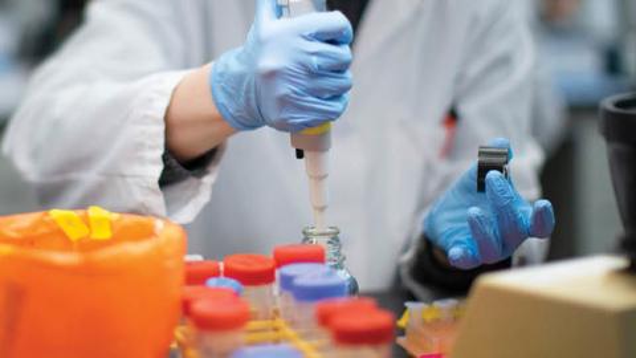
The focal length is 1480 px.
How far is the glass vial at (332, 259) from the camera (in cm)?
105.6
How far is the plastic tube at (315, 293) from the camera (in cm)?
88.6
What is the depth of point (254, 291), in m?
0.952
